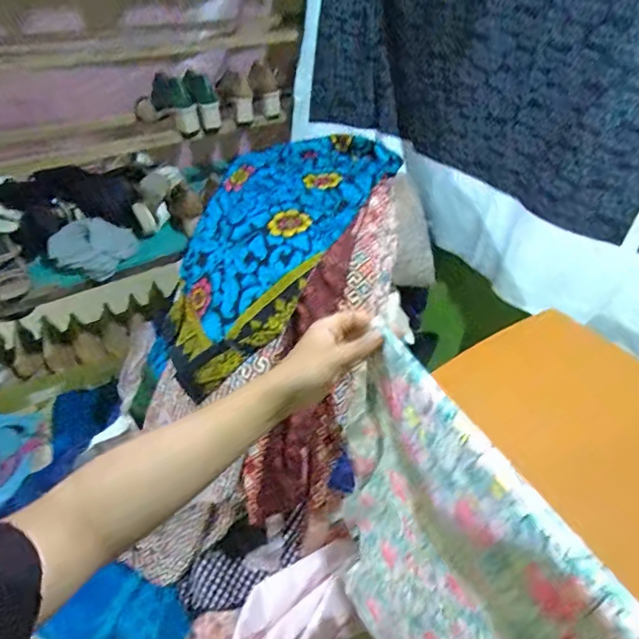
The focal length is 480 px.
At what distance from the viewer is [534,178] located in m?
1.113

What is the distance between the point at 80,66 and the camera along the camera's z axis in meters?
1.151

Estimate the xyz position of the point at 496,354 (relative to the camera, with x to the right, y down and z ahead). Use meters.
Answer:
(0.345, 0.068, 0.947)

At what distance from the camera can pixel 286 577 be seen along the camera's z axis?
3.926 ft

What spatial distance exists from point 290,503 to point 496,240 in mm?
828

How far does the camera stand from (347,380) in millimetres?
1019

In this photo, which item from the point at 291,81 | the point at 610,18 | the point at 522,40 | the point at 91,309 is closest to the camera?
the point at 610,18

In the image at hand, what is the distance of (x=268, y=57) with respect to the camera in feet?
4.675

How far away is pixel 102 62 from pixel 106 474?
3.749 ft

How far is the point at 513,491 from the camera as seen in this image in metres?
0.354

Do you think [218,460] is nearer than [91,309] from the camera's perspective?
Yes

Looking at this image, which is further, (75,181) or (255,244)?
(75,181)

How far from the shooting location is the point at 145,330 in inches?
52.45

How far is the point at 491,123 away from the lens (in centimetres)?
116.4

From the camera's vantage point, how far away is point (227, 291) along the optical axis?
3.240ft

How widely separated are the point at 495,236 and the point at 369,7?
2.272 feet

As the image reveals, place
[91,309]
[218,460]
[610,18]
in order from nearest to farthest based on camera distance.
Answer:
[218,460] < [610,18] < [91,309]

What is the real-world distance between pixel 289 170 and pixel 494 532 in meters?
0.969

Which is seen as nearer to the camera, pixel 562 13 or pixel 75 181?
pixel 562 13

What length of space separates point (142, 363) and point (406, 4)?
1113mm

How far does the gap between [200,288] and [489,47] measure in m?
0.839

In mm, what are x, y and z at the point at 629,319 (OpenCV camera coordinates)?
(680, -1, 1065)

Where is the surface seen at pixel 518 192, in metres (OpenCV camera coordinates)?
(0.475, -0.304, 1.158)
